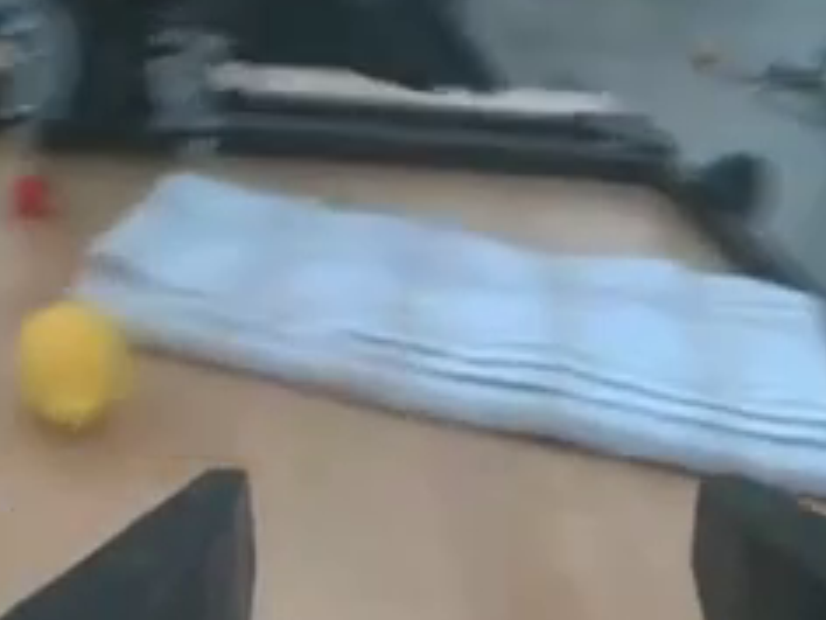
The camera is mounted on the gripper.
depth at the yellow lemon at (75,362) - 42.6 cm
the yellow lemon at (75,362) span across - 4.1 cm
